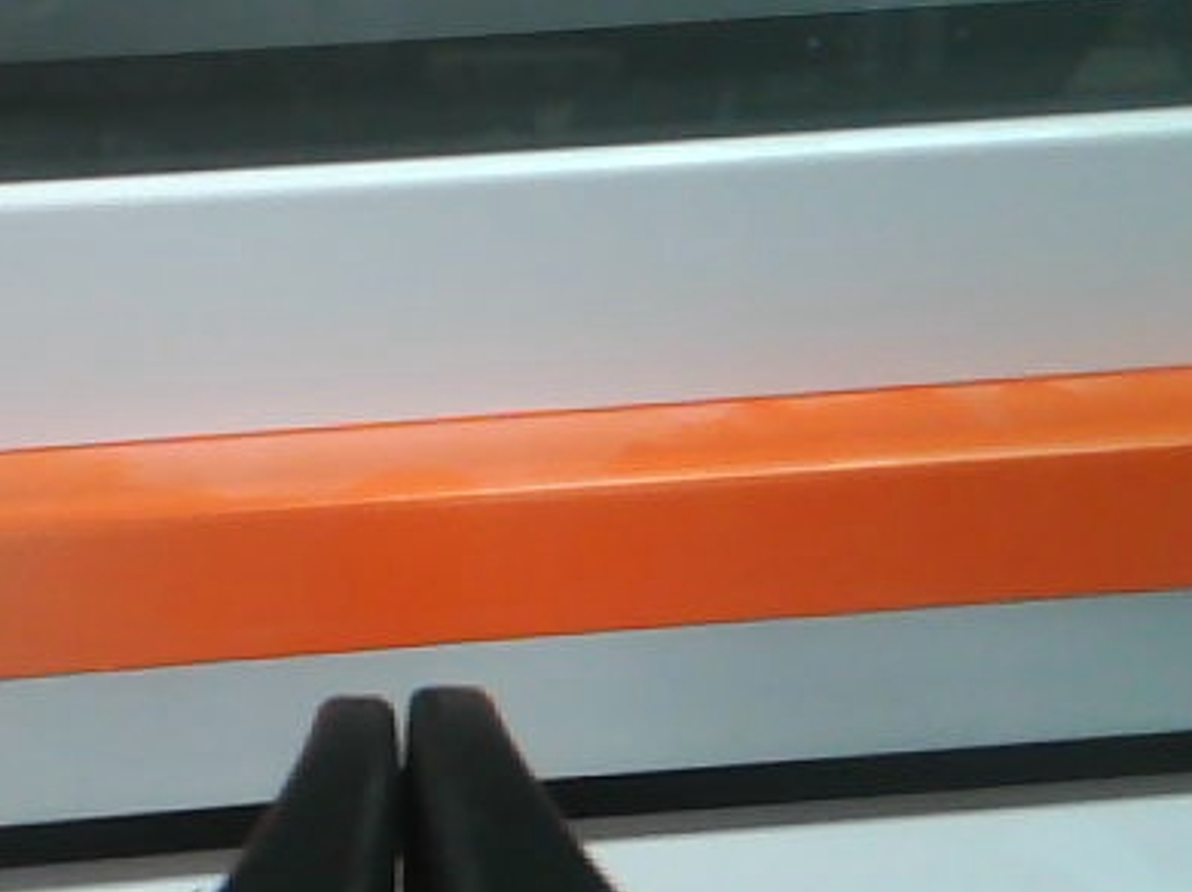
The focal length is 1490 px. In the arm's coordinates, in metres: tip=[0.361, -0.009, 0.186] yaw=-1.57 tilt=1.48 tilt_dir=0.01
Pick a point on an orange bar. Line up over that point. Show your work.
Orange bar: at (438, 530)
Where the gripper would land: below the picture
Error right in the picture ≈ 0.004 m
Error up in the picture ≈ 0.071 m
Picture right, in the arm's axes = (cos(yaw), sin(yaw)) = (cos(-1.57), sin(-1.57)) = (0.001, -1.000)
Picture up, in the arm's axes = (-sin(yaw), cos(yaw)) = (1.000, 0.001)
Move = error right × picture right + error up × picture up = 0.004 × (0.001, -1.000) + 0.071 × (1.000, 0.001) = (0.071, -0.004) m
New position = tip + move = (0.361, -0.009) + (0.071, -0.004) = (0.432, -0.013) m
Length of the move = √(0.071² + (-0.004)²) = 0.071 m
Lined up before the move (within 0.02 m)? 0.071 ≥ 0.02, so no
